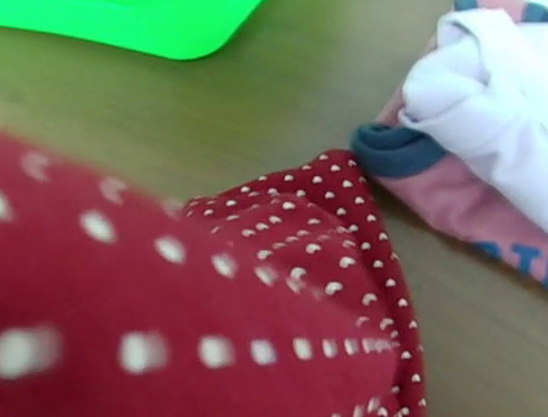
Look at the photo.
Looking at the spot at pixel (x=440, y=273) and the spot at pixel (x=334, y=146), the camera sits closer to the spot at pixel (x=440, y=273).
The camera is separated from the spot at pixel (x=403, y=219) by 32.4 centimeters.
The spot at pixel (x=401, y=189) and the spot at pixel (x=518, y=315) sit about 9.7 centimeters from each other.
